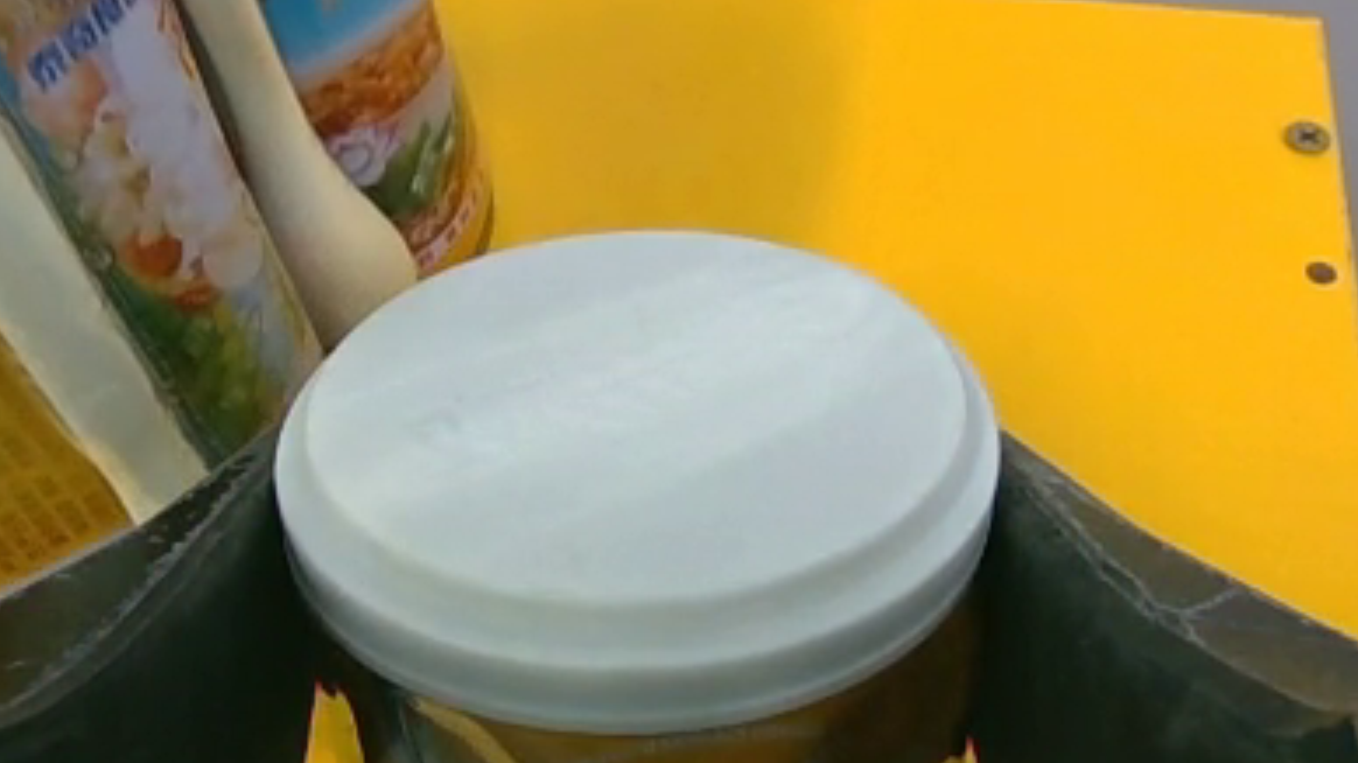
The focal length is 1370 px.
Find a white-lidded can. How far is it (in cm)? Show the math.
Position in the image: (638, 498)
Endpoints: (341, 687), (967, 687)
Span in pixels = 967 − 341 = 626 px
True span ≈ 5.3 cm
Distance from the camera = focal length × true span / span in pixels = 1370 × 5.3 / 626 = 11.6 cm
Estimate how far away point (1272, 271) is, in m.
0.236
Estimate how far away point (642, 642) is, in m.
0.099
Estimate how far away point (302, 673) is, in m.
0.127
